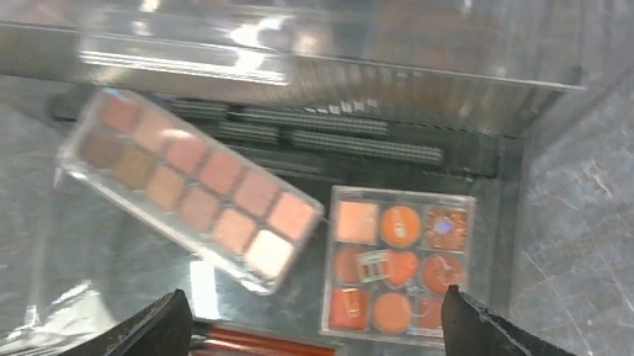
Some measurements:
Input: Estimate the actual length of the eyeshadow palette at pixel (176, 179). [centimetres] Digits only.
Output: 13.3
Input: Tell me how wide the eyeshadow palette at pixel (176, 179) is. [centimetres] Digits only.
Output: 5.2
